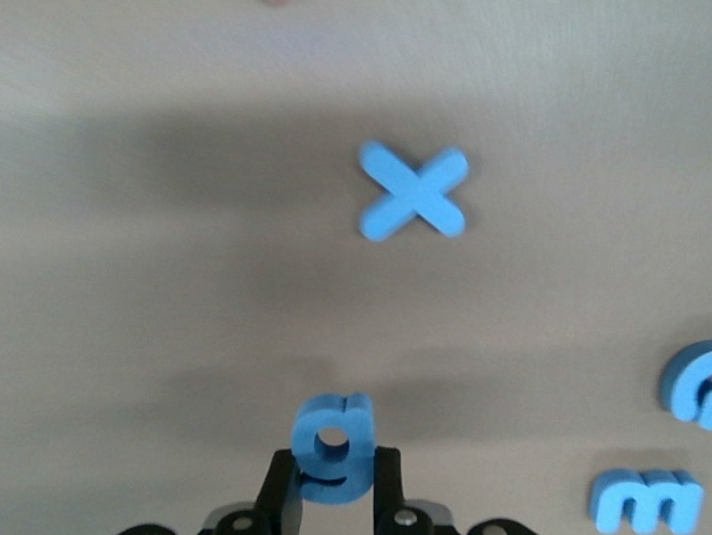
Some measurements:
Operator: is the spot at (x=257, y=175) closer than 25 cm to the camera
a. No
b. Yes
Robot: b
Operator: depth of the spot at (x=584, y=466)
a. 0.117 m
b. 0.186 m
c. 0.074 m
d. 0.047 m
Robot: b
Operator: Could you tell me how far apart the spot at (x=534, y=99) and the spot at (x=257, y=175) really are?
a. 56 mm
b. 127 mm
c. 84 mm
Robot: c
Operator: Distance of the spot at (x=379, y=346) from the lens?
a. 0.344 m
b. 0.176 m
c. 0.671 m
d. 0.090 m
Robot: b
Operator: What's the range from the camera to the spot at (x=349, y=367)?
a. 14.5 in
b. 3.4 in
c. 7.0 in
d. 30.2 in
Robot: c
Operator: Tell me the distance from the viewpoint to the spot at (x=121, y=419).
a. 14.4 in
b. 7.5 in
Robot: b
